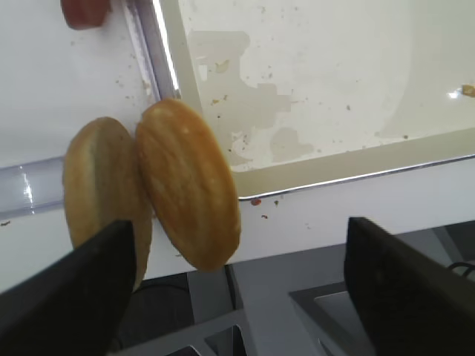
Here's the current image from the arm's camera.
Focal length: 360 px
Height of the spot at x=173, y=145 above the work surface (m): 0.068
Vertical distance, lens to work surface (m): 0.232
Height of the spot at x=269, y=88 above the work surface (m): 0.000
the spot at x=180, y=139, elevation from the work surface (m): 0.074
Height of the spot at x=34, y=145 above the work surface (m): 0.000
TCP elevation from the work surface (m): 0.126
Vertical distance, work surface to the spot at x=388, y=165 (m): 0.022
